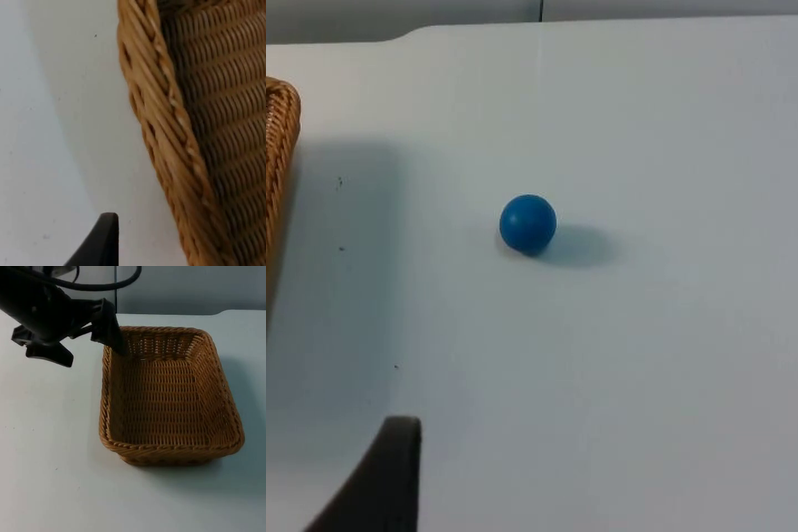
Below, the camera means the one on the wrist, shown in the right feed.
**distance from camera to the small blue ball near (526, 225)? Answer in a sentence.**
Seen from the camera, the small blue ball near (526, 225) lies at a depth of 0.485 m.

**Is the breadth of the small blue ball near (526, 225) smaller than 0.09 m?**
yes

